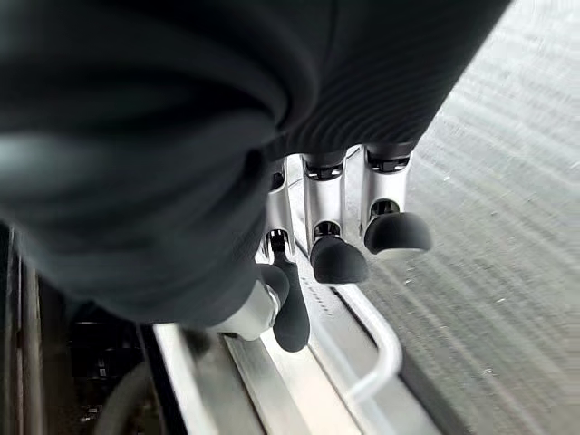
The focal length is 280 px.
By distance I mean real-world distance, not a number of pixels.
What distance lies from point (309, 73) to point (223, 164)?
0.03 meters

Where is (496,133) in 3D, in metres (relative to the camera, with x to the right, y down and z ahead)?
(0.483, -0.217, 0.633)

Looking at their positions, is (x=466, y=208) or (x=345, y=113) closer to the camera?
(x=345, y=113)

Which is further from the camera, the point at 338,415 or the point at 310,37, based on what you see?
the point at 338,415

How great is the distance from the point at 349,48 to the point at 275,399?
0.357 ft

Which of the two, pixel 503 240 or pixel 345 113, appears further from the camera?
pixel 503 240

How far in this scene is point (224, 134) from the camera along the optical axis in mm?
50

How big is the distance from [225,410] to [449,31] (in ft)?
0.39

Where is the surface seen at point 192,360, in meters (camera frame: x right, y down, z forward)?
(-0.029, 0.044, 0.098)

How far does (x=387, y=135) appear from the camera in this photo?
100 mm

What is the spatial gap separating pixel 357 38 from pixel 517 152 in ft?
2.49

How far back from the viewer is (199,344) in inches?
3.98

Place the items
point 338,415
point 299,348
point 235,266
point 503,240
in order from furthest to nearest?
point 503,240, point 338,415, point 299,348, point 235,266

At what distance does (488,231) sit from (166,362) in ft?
2.26

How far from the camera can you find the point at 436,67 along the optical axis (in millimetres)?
65

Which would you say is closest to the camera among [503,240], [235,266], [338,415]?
[235,266]

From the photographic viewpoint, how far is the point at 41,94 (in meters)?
0.05

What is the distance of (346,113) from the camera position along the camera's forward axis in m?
0.08

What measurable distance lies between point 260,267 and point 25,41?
62mm

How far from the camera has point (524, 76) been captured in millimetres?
638

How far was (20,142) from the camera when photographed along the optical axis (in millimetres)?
45

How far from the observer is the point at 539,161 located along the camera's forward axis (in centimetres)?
58.6

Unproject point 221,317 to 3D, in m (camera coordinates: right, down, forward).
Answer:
(-0.013, 0.020, 0.066)
